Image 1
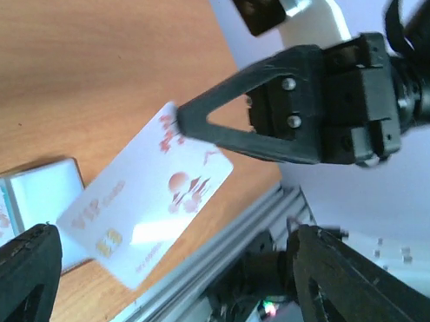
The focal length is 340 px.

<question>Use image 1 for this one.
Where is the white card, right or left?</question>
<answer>Left.</answer>
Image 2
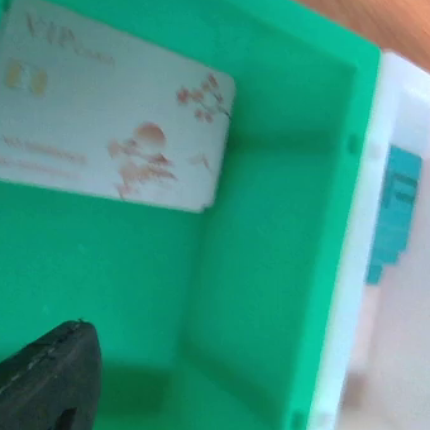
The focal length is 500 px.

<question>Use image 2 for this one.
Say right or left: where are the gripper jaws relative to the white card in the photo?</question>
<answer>Right.</answer>
